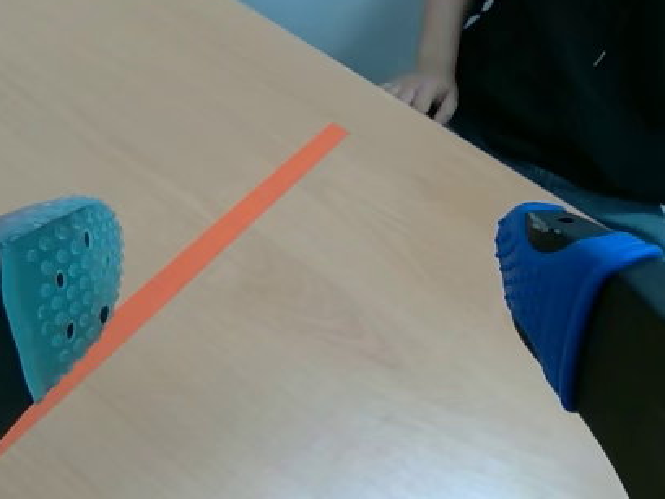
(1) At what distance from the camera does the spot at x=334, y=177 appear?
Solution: About 55 cm from the camera.
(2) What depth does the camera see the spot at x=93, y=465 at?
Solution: Roughly 35 cm.
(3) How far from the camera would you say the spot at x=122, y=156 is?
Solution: It's about 49 cm away.
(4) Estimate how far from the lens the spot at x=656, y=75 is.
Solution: Looks like 72 cm.
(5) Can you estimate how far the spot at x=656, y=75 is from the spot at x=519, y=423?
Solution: Around 50 cm.
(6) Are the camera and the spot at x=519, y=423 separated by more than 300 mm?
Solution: Yes
